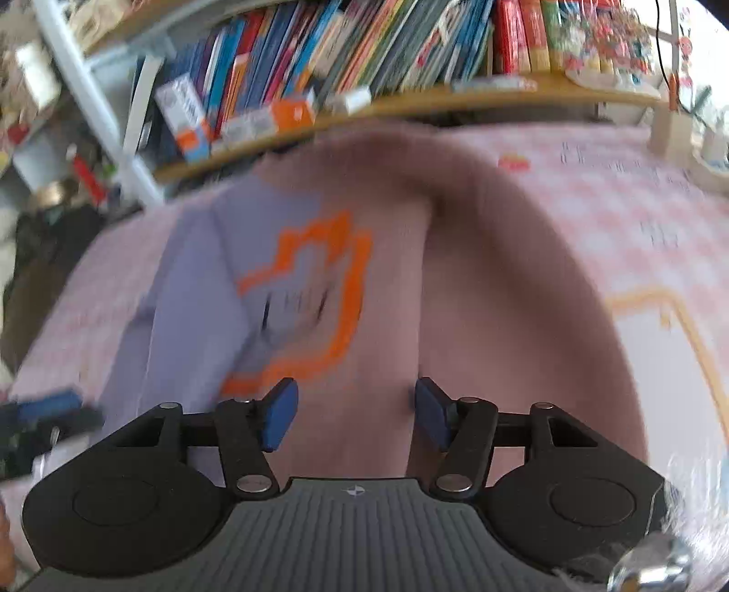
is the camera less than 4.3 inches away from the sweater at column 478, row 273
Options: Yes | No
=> No
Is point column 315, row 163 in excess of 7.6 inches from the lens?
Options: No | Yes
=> Yes
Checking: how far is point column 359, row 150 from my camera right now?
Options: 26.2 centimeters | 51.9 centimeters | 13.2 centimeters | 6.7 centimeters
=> 26.2 centimeters
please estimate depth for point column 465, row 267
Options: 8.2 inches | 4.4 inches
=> 8.2 inches
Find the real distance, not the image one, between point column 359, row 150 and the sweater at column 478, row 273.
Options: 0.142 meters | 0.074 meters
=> 0.142 meters
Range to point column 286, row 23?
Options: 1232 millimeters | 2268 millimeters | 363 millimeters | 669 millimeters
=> 363 millimeters
